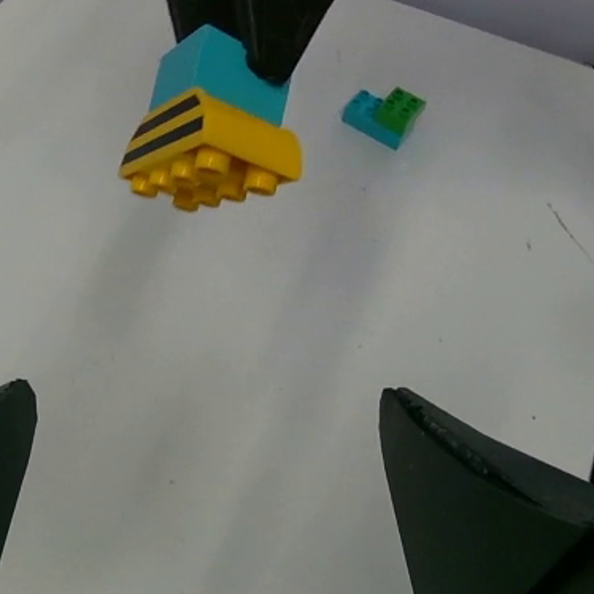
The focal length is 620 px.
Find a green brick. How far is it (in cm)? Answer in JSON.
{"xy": [399, 110], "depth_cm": 58.1}
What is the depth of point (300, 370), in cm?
49.3
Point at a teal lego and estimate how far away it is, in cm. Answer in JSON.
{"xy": [208, 59], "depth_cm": 17.7}
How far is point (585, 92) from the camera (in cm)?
65.8
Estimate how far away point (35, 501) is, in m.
0.436
